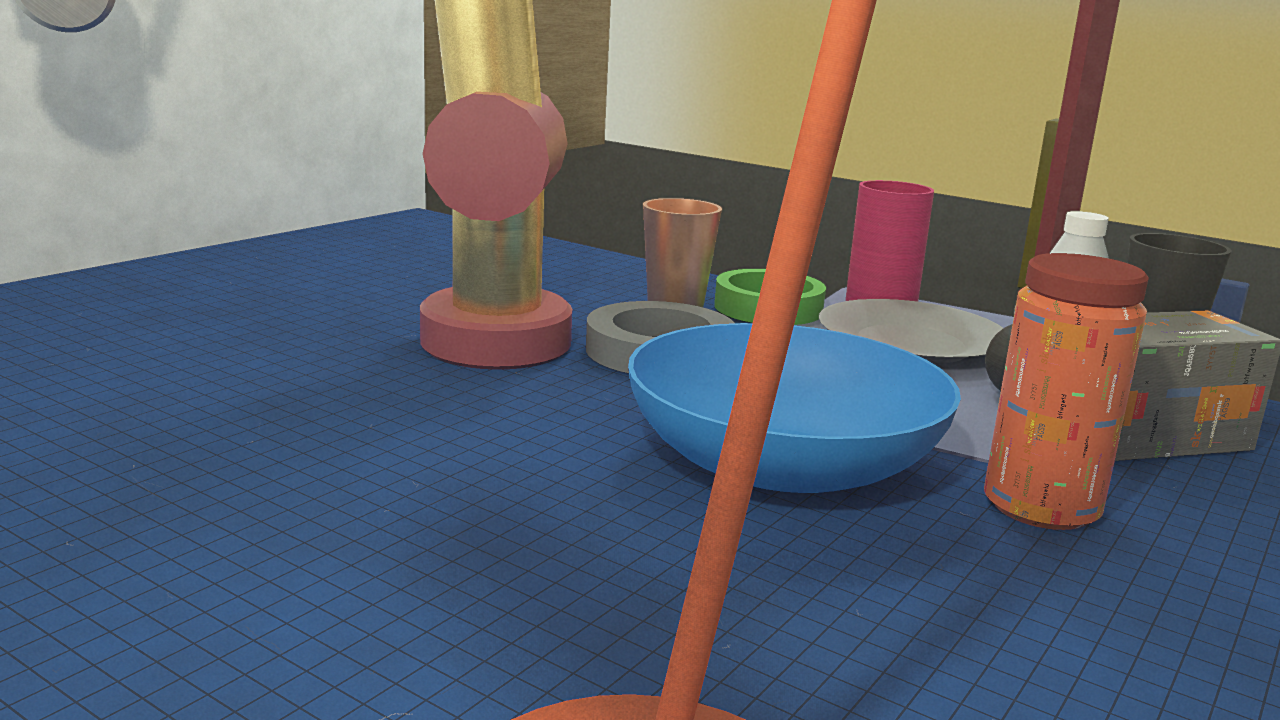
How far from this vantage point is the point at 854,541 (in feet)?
1.939

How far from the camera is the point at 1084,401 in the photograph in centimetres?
58.6

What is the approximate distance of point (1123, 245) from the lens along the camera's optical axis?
450.5 cm

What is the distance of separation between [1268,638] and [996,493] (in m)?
0.152

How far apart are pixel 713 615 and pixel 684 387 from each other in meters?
0.395

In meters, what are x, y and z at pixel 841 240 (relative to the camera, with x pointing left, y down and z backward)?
(-0.784, -0.465, -4.300)

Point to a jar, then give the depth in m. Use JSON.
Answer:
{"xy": [1065, 389], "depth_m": 0.586}

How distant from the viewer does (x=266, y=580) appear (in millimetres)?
522

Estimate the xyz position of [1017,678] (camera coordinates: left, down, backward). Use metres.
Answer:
(-0.164, 0.139, -0.481)

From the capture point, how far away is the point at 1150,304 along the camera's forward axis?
814 millimetres

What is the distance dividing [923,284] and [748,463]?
3540mm

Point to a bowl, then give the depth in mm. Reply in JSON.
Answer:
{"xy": [807, 402], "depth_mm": 743}

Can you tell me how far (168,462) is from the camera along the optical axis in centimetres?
63.5

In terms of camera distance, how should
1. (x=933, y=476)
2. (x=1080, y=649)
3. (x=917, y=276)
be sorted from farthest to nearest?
(x=917, y=276) > (x=933, y=476) > (x=1080, y=649)

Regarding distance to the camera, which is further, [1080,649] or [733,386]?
[733,386]

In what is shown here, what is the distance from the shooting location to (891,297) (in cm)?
99.0

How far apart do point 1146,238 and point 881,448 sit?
0.396 meters

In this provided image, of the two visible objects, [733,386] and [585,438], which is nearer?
[585,438]

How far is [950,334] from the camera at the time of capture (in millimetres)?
934
